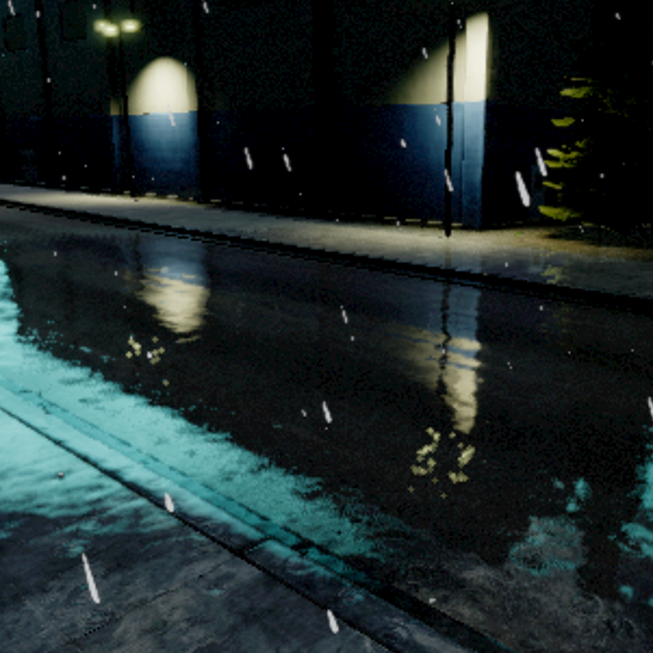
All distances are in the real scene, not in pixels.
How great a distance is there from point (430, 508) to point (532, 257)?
49.7ft

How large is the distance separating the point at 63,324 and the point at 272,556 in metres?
9.92

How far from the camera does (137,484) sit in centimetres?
677

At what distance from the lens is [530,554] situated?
5.77m

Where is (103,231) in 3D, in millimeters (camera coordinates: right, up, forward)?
(-8654, 3829, 29185)

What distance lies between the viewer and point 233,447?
323 inches

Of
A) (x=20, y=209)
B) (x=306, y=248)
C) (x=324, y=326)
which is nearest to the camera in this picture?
(x=324, y=326)

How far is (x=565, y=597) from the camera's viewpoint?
17.0ft

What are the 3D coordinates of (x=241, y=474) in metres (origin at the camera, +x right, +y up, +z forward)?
(-0.84, -1.54, 7.54)

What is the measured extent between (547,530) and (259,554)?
2.57 metres

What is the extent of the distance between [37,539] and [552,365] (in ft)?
25.2

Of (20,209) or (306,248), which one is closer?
(306,248)

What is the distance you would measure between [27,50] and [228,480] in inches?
2318

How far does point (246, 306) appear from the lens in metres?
15.4

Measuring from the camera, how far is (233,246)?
80.5 ft

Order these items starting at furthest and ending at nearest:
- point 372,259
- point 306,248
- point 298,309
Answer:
1. point 306,248
2. point 372,259
3. point 298,309

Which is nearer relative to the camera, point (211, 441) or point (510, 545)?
point (510, 545)

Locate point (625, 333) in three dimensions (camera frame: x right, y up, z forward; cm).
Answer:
(575, -13, 1261)

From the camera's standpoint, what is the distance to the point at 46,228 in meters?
29.9

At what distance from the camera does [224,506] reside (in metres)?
6.73

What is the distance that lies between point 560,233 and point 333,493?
23358mm

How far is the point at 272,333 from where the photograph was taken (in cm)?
1318

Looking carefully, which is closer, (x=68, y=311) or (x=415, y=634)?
(x=415, y=634)
